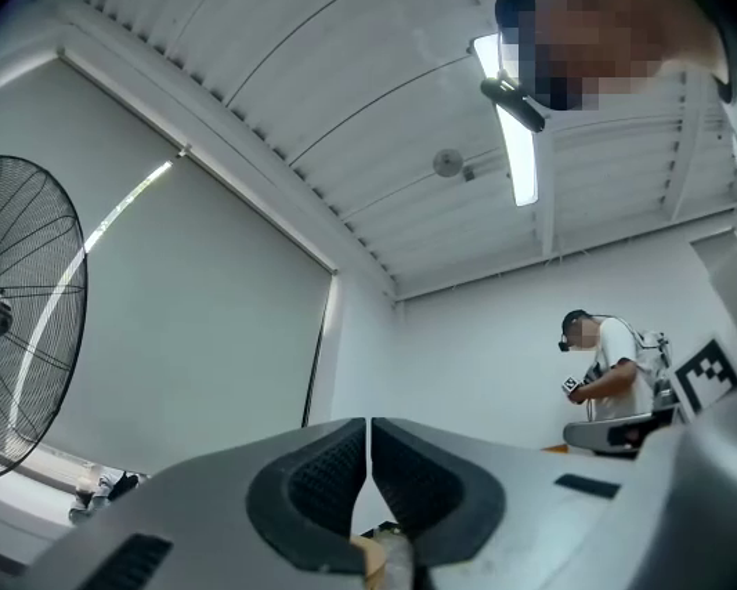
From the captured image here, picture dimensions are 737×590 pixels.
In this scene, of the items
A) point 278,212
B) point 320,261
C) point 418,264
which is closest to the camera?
point 278,212

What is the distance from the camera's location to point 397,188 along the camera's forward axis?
1.778 m

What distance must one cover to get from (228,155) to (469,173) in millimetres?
1950

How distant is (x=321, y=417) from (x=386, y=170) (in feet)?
6.846

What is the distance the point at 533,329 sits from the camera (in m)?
1.839

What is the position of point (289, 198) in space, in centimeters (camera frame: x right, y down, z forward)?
(-67.5, -84.8, 166.0)

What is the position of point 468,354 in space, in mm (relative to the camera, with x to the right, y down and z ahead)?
(1097, 641, 2093)

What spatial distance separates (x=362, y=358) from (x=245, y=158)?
2028 millimetres

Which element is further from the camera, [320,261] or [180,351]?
[320,261]

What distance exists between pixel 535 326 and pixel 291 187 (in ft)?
8.945

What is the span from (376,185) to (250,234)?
115.2cm

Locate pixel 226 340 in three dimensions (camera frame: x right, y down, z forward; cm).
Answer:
(-90.6, 27.8, 113.8)

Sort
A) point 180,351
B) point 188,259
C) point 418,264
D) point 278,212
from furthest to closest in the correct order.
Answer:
point 418,264
point 278,212
point 188,259
point 180,351

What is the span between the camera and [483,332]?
2.119m

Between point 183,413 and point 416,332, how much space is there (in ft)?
7.902

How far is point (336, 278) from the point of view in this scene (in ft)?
7.290

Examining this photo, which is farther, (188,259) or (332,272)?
(332,272)

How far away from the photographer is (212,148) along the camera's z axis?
1195 millimetres

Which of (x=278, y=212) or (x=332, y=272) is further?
(x=332, y=272)

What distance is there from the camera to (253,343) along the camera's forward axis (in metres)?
1.299

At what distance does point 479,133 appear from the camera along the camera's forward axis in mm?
1287

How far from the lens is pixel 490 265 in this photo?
2302 mm

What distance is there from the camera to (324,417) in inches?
54.69
